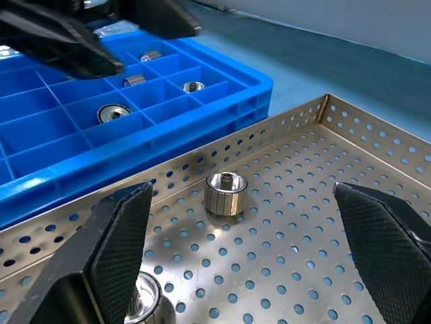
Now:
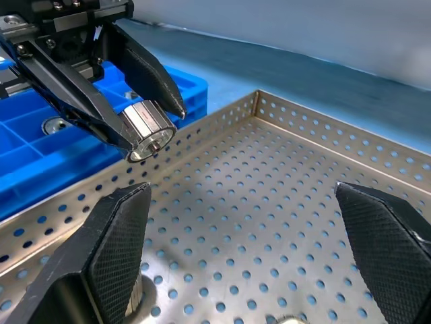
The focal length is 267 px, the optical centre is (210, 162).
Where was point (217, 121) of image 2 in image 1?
[275, 126]
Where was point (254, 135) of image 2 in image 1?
[315, 146]
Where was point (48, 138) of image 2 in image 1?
[100, 127]
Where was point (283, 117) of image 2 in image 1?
[355, 129]
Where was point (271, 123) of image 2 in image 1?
[339, 134]
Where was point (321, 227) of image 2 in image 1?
hidden
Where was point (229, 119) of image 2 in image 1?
[290, 124]
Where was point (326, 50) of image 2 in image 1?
[424, 47]
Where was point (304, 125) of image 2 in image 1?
[379, 142]
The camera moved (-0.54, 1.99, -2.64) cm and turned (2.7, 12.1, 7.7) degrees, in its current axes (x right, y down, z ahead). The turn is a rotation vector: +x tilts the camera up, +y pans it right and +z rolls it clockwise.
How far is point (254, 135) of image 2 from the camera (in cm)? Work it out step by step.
Same point in image 1: (315, 146)
Lens distortion: small
Without the rotation = (315, 146) rotated by (-2.7, -12.1, -7.7) degrees = (252, 150)
Disparity in y = 150 − 135 = 15 px
Pixels from centre = 150 − 162 = -12 px
Depth = (focal length × move down − pixels from centre × move ahead) ÷ disparity = (267 × 1.99 − (-12) × (-2.64)) ÷ 15 = (531.33 − 31.68) ÷ 15 = 499.65 ÷ 15 = 33.3 cm
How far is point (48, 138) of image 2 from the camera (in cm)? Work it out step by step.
Same point in image 1: (100, 127)
Lens distortion: small
Without the rotation = (100, 127) rotated by (-2.7, -12.1, -7.7) degrees = (24, 157)
Disparity in x = 24 − 48 = -24 px
Pixels from centre = 24 − 210 = -186 px
Depth = (focal length × move right − pixels from centre × move ahead) ÷ disparity = (267 × (-0.54) − (-186) × (-2.64)) ÷ (-24) = (-144.18 − 491.04) ÷ (-24) = -635.22 ÷ (-24) = 26.5 cm
